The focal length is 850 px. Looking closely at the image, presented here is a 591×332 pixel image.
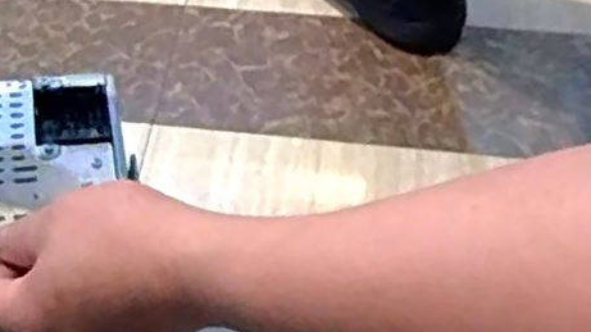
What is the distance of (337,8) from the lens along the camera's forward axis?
82.5 cm

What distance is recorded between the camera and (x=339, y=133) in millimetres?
737

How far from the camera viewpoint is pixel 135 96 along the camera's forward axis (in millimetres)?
759

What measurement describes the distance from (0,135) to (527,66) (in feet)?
1.59

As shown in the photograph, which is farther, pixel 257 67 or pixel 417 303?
pixel 257 67

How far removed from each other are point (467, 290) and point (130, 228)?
0.451 ft

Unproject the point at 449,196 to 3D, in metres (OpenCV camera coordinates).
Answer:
(0.051, 0.010, 0.287)

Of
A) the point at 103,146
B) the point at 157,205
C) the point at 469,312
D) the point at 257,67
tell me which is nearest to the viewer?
the point at 469,312

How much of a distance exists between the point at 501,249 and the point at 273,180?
0.46 m

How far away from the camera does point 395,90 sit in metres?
0.77

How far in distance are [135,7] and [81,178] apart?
0.39 meters

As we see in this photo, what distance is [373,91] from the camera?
2.513 feet

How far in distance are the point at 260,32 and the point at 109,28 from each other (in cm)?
14.7

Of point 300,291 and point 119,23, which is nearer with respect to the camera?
point 300,291

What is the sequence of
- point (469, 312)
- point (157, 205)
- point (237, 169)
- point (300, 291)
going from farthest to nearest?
1. point (237, 169)
2. point (157, 205)
3. point (300, 291)
4. point (469, 312)

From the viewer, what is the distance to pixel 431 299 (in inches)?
10.49

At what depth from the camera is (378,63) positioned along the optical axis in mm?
785

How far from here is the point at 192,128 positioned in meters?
0.74

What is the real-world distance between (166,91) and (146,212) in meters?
0.44

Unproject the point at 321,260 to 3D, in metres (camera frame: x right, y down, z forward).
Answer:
(0.009, 0.032, 0.293)

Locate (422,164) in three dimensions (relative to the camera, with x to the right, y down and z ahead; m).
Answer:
(0.104, -0.001, 0.715)

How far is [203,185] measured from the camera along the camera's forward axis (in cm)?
70.2
